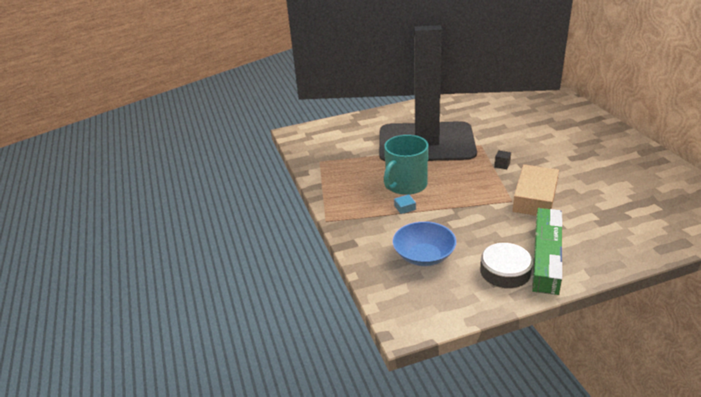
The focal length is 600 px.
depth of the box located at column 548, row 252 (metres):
1.02
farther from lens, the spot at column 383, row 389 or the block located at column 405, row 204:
spot at column 383, row 389
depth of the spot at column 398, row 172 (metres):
1.22
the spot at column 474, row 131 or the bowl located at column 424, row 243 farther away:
spot at column 474, row 131
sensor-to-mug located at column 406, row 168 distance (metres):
1.21
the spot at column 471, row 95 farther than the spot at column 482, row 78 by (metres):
0.30
